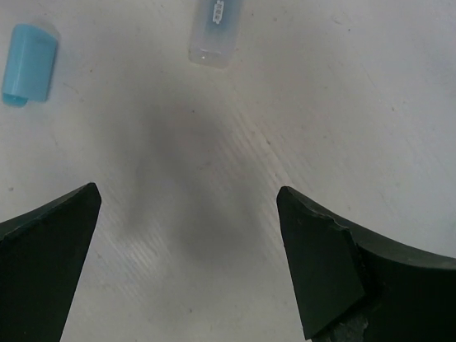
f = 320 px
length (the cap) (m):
0.047
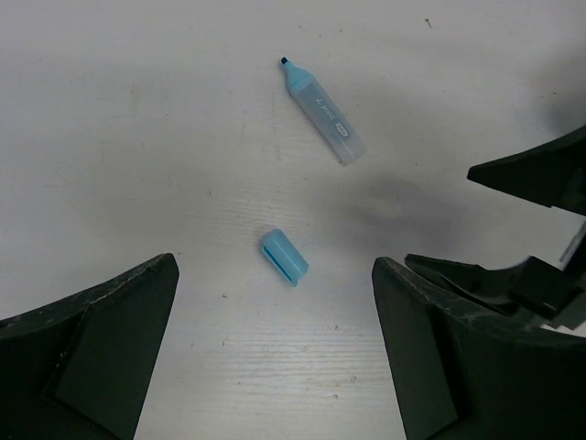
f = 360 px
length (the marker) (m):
0.103
